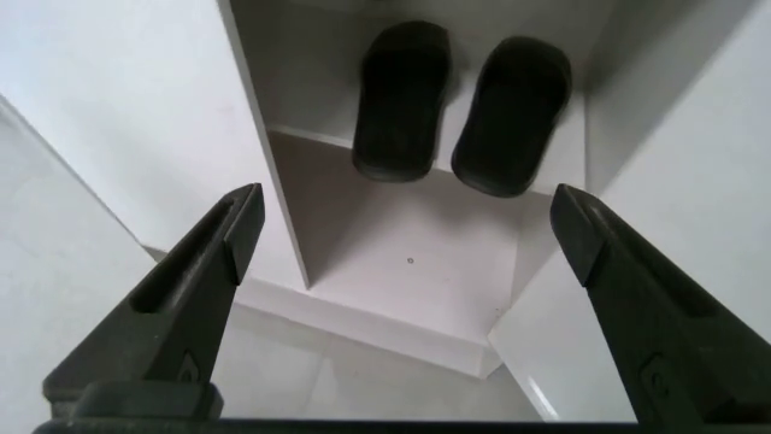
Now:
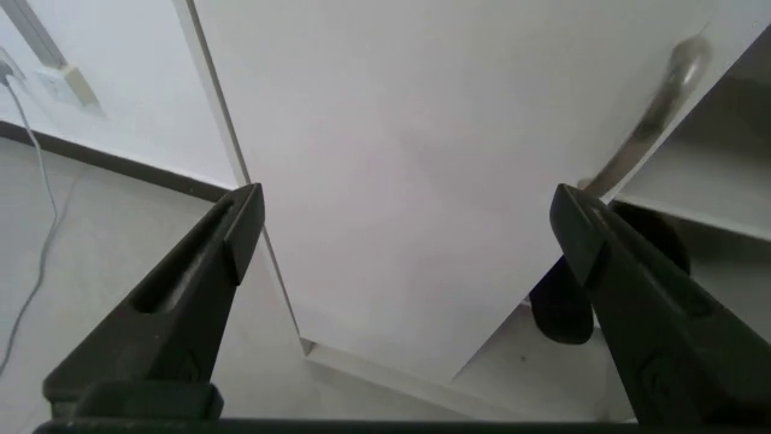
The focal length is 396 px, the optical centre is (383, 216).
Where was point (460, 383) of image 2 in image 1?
[332, 302]
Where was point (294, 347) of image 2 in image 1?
hidden
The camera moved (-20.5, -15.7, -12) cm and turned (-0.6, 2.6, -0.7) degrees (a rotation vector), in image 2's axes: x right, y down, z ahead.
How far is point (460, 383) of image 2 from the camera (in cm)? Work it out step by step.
Same point in image 1: (332, 302)
Lens distortion: small
With the camera's turn undone = (332, 302) rotated by (0.6, -2.6, 0.7) degrees = (313, 298)
Disparity in x = 313 - 460 = -147 px
Pixels from centre = 313 - 383 = -70 px
Depth = (focal length · move right - pixels from centre · move ahead) / disparity = (396 · (-20.5) - (-70) · (-12)) / (-147) = (-8118 - 840) / (-147) = -8958 / (-147) = 60.9 cm
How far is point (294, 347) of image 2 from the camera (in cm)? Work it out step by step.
Same point in image 1: hidden, so can't triangulate
Estimated depth ≈ 73.8 cm
